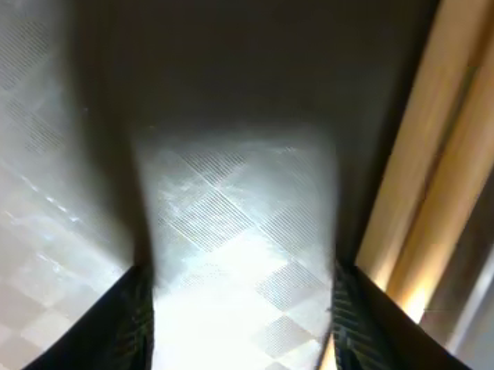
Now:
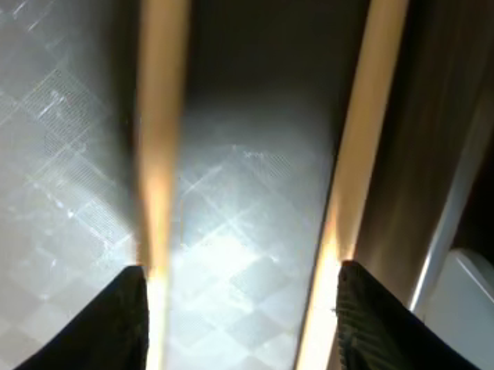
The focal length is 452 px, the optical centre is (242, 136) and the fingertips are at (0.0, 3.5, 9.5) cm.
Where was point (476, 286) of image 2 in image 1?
out of view
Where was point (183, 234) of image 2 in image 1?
[201, 238]
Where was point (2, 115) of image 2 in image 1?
out of view
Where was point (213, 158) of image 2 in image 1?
[237, 156]
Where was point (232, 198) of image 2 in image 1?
[261, 201]
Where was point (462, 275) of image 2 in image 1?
out of view
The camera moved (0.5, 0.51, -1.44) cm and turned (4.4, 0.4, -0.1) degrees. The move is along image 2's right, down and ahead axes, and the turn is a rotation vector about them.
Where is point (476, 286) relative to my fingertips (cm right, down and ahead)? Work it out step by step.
In image 1: out of view, so can't triangulate
Estimated depth ≈ 9.6 cm
Right of the camera = (x − centre x) × depth ÷ focal length = (476 − 242) × 9.6 ÷ 452 = 5.0 cm
Down from the camera = (y − centre y) × depth ÷ focal length = (286 − 136) × 9.6 ÷ 452 = 3.2 cm
Offset = (right, down, depth) − fingertips = (5.0, 3.2, 9.6) − (0.0, 3.5, 9.5) = (5.0, -0.3, 0.1) cm
Between the fingers? no
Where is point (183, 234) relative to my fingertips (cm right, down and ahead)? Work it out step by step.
In image 1: (201, 238)
Lens distortion: small
Corrected for the turn = (201, 238) rotated by (-4.4, -0.4, 0.1) degrees = (197, 275)
Disparity in y = 275 − 234 = 41 px
Pixels from centre = 275 − 136 = 139 px
Depth = (focal length × move down − pixels from centre × move ahead) ÷ disparity = (452 × 0.51 − 139 × (-1.44)) ÷ 41 = (230.52 − (-200.16)) ÷ 41 = 430.68 ÷ 41 = 10.5 cm
Right of the camera = (x − centre x) × depth ÷ focal length = (183 − 242) × 10.5 ÷ 452 = -1.4 cm
Down from the camera = (y − centre y) × depth ÷ focal length = (234 − 136) × 10.5 ÷ 452 = 2.3 cm
Offset = (right, down, depth) − fingertips = (-1.4, 2.3, 10.5) − (0.0, 3.5, 9.5) = (-1.4, -1.2, 1.0) cm
Between the fingers? maybe
